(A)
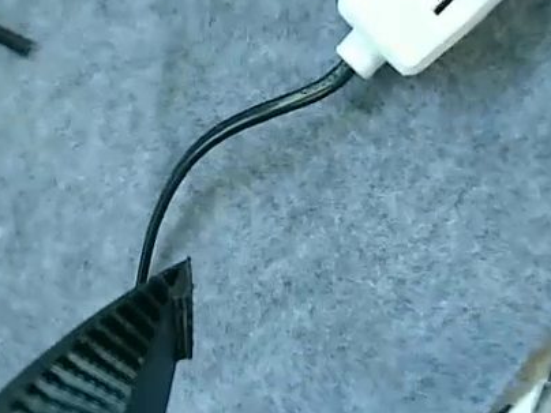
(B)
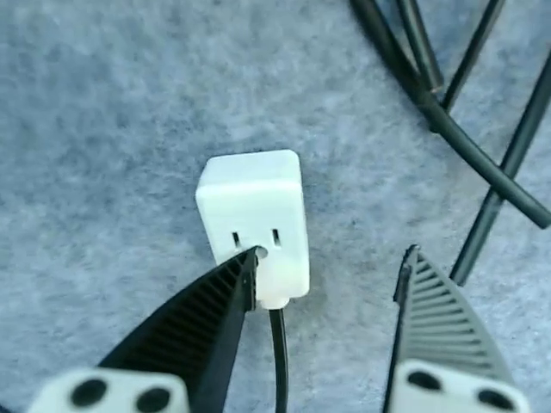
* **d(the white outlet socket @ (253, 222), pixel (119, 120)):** 6 centimeters
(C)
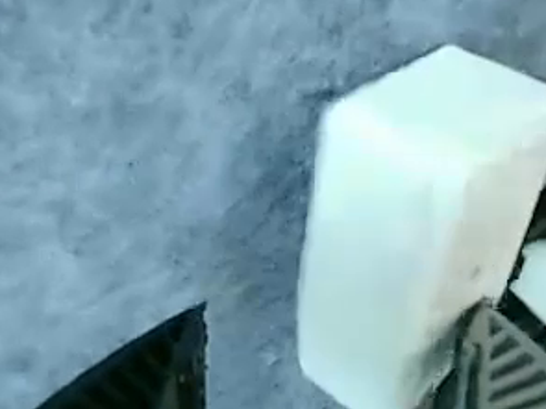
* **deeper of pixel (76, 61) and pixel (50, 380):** pixel (50, 380)
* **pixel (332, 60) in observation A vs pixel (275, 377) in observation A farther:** pixel (275, 377) in observation A
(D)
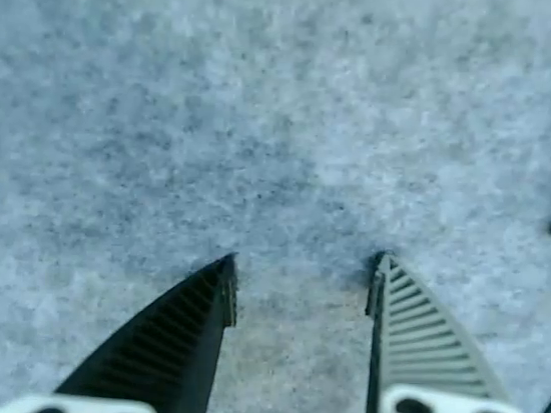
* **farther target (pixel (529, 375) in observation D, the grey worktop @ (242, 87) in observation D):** pixel (529, 375) in observation D
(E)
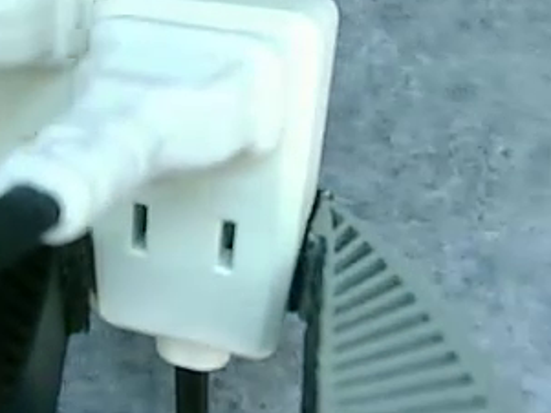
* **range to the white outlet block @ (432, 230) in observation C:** 13 centimeters
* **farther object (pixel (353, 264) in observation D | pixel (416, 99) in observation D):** pixel (353, 264) in observation D
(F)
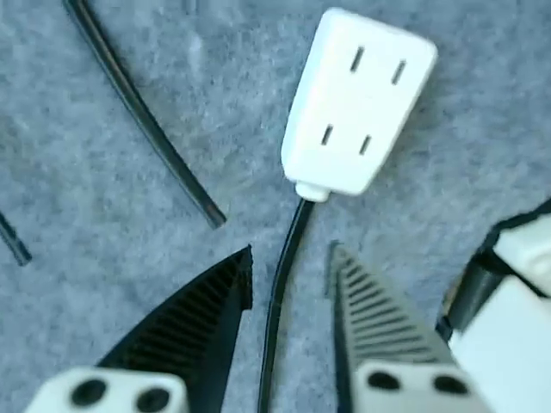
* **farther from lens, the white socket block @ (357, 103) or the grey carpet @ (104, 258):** the grey carpet
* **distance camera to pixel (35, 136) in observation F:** 12 centimeters
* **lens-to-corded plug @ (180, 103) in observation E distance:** 9 centimeters
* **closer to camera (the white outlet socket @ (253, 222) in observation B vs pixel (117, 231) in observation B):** the white outlet socket @ (253, 222) in observation B
